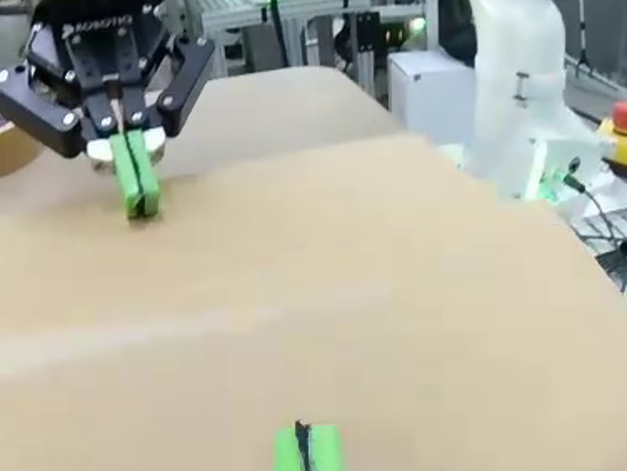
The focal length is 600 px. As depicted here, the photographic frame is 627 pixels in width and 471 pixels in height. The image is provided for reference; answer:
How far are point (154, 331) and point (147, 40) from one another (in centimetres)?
16.6

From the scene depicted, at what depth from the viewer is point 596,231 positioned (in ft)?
2.290

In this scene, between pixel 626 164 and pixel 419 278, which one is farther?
pixel 626 164

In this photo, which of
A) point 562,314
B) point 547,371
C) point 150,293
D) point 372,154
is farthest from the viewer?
point 372,154

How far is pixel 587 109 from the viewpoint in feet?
9.487

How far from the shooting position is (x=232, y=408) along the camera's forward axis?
0.565 feet

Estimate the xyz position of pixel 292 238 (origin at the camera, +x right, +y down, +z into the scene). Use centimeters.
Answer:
(-0.9, 0.1, 25.8)

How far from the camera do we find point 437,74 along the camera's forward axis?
6.189ft

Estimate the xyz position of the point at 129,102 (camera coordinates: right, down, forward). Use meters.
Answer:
(-0.090, -0.067, 0.286)

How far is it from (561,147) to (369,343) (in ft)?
2.005

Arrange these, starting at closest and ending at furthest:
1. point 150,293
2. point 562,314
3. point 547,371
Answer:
1. point 547,371
2. point 562,314
3. point 150,293

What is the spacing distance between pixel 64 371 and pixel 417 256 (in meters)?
0.138

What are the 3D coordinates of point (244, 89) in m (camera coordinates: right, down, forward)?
(-0.084, -0.184, 0.743)

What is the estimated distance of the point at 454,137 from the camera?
198.3 cm

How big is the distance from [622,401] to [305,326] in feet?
0.357

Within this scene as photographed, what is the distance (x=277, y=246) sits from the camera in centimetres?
25.4

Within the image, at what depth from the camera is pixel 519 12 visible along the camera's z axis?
0.635 m

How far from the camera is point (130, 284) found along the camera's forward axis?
0.234 metres

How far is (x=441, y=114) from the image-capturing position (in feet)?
6.375

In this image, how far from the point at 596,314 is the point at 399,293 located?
0.241 ft

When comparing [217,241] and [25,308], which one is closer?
[25,308]

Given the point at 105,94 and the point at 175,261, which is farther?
the point at 105,94

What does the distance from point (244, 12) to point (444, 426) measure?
1965 millimetres
